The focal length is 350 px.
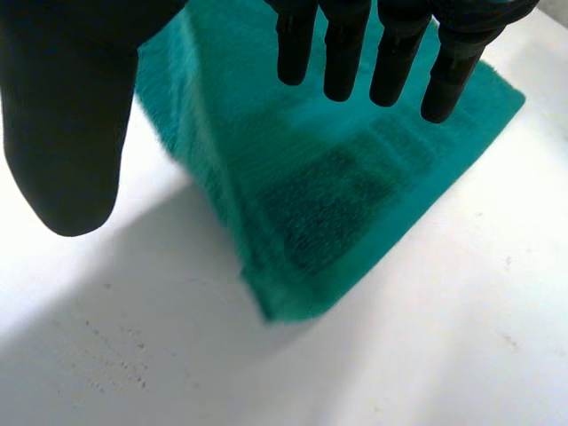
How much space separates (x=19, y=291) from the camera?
0.583ft

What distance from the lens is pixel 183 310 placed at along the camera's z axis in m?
0.188

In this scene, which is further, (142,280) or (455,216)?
(455,216)

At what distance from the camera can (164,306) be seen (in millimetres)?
188

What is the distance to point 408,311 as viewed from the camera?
208 mm

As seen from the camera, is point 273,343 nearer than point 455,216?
Yes

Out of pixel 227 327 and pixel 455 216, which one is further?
pixel 455 216

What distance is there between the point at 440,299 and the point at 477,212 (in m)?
0.083

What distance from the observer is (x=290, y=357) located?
185mm

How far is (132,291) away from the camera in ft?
0.618

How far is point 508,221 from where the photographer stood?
261mm

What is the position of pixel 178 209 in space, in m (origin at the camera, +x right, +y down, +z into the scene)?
(-0.063, -0.001, 0.216)

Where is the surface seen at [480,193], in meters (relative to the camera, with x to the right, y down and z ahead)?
(0.155, -0.013, 0.270)

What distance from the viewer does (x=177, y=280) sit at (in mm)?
196

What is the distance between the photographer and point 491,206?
0.265 metres

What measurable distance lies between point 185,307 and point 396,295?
4.85 inches

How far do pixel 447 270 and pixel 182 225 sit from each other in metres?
0.172

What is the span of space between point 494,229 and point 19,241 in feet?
1.008

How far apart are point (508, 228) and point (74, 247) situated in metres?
0.293

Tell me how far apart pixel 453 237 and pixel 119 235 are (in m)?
0.218

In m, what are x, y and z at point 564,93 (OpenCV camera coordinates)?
(0.321, -0.132, 0.393)
